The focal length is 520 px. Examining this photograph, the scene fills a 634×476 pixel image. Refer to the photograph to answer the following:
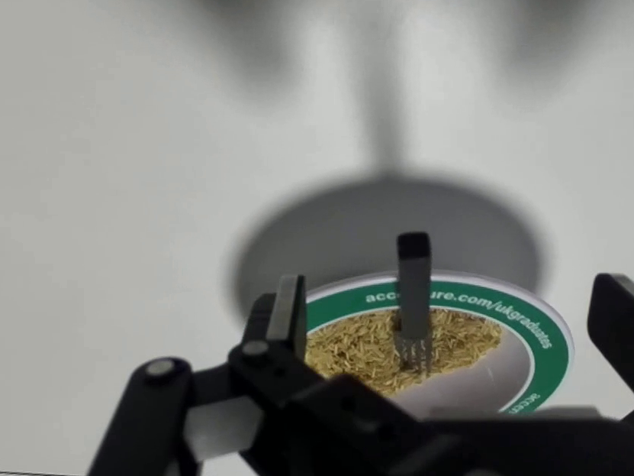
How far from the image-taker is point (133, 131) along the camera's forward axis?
21.3 cm

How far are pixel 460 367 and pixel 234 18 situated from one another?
222 mm

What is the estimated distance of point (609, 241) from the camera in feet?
0.831

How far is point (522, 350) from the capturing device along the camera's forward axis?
253 millimetres

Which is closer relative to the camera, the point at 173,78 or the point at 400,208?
the point at 173,78

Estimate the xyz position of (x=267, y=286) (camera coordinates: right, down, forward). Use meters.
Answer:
(-0.026, 0.026, 0.280)

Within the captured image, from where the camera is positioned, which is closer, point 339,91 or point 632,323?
point 632,323

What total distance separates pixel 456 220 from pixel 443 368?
10.5 cm

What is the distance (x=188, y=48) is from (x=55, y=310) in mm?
182

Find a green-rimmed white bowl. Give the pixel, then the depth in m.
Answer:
(554, 358), 0.243 m

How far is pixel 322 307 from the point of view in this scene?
21.6cm

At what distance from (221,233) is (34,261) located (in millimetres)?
97

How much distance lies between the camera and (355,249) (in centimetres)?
26.0

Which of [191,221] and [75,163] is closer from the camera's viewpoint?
[75,163]

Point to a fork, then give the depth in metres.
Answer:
(413, 293), 0.170 metres

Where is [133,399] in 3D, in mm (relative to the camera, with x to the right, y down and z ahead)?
(-35, 30, 101)

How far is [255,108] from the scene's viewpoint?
204 mm

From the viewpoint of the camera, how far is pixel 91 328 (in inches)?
12.15

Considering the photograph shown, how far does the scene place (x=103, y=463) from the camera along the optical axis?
3.35 inches
